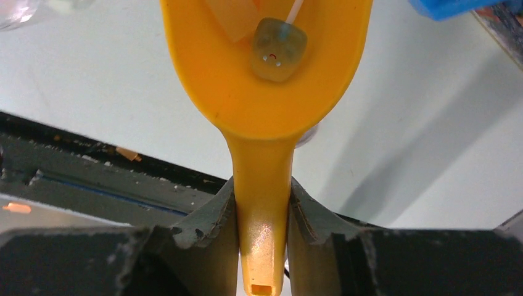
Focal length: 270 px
Q: Distance, the orange scoop located at (265, 92) to the pale jelly candy located at (279, 49)? [millimetres]
A: 16
Q: From this photo, how wide is the pale jelly candy? [millimetres]
A: 17
